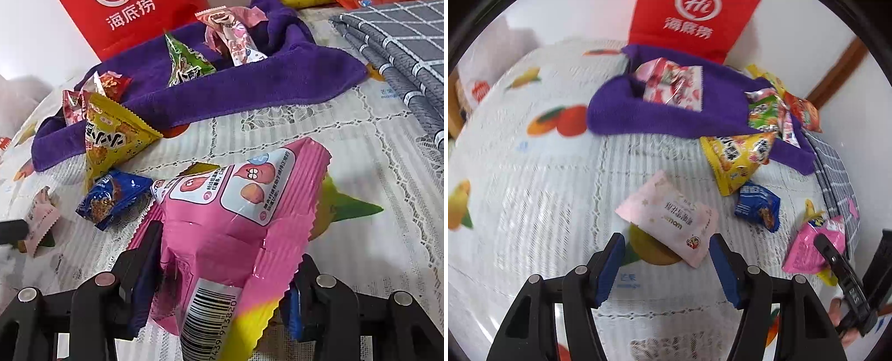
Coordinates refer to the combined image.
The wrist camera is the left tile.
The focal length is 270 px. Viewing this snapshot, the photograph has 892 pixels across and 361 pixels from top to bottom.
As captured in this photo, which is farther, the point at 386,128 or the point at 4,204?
the point at 4,204

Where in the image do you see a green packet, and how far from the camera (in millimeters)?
(185, 60), 230 millimeters

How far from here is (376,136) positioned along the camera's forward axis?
5.97 inches

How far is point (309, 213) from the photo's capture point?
0.279 ft

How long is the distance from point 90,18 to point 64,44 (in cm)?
21.5

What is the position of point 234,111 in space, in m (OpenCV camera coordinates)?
(0.011, -0.057, 0.218)

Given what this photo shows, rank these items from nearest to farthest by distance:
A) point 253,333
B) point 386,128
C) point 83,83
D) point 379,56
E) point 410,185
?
point 253,333 < point 410,185 < point 386,128 < point 379,56 < point 83,83

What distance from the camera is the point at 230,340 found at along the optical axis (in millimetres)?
74

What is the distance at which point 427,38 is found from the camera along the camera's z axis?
0.150 metres

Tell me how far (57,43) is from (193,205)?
671 millimetres

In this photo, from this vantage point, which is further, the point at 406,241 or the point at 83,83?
the point at 83,83

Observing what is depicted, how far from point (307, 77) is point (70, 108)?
0.940 feet

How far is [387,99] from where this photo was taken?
0.166 meters

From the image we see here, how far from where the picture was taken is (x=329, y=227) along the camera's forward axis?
5.03 inches

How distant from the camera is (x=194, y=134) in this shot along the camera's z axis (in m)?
0.221

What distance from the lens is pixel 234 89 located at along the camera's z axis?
0.673 ft

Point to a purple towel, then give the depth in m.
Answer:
(254,82), 0.198 m

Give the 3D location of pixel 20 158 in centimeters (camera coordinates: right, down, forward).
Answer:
(-35.0, -3.1, 37.1)

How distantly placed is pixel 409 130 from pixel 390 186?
0.164 feet
